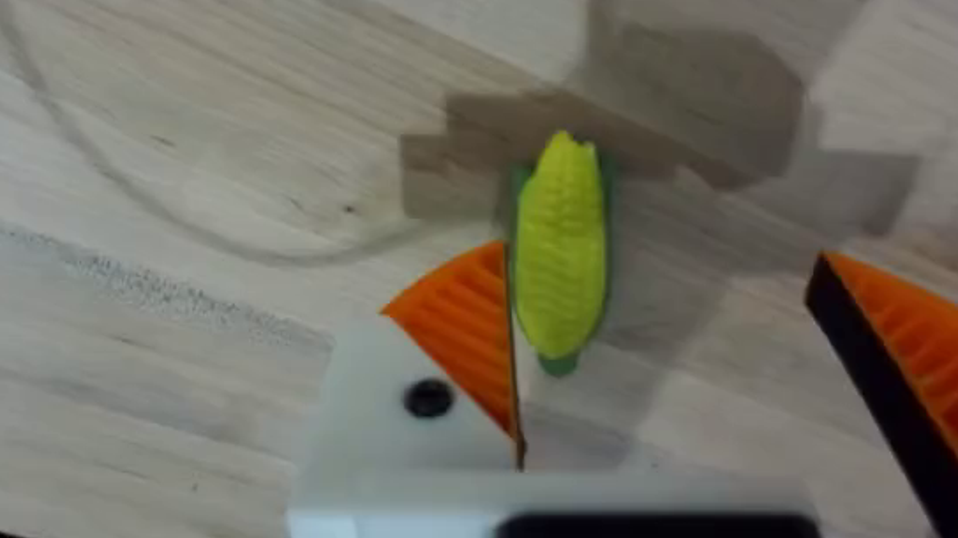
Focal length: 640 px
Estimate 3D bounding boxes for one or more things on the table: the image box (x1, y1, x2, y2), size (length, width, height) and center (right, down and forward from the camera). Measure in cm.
- yellow toy corn: [512, 131, 609, 374]; [9.0, 3.1, 3.1]; [2.8, -0.5, 23.2] cm

